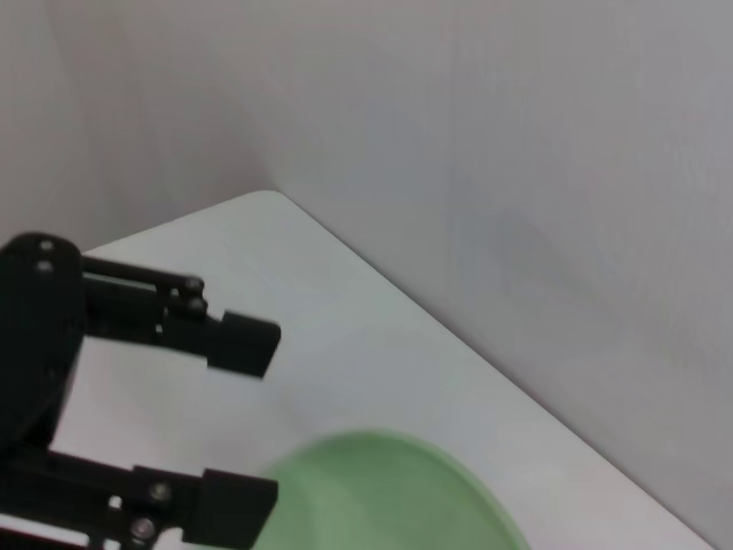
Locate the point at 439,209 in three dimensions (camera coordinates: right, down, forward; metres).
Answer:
(0.047, -0.049, 0.505)

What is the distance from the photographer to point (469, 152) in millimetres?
453

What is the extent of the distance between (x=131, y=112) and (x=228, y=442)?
74.6 cm

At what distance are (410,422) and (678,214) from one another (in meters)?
0.225

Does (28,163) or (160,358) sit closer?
(160,358)

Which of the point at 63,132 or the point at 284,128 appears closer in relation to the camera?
the point at 284,128

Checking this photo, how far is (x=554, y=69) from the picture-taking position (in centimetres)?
36.8

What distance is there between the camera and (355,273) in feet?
2.012

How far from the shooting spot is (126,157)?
1.183 metres

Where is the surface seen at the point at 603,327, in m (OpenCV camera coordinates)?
(0.136, 0.030, 0.415)

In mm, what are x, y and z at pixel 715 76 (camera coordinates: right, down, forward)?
(146, -86, 299)

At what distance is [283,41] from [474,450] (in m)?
0.371

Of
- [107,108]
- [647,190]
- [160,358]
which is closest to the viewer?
[647,190]

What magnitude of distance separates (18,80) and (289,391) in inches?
38.81

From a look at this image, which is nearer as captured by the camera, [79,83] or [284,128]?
[284,128]

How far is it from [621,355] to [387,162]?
22.8 cm

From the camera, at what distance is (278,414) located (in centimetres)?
48.3

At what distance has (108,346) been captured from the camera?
0.540 m

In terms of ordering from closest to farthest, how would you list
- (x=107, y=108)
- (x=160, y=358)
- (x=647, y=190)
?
(x=647, y=190), (x=160, y=358), (x=107, y=108)

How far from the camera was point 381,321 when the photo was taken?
22.12 inches

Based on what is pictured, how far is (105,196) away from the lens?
1.395 meters

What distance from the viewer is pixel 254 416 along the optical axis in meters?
0.482

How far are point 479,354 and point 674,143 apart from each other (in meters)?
0.250
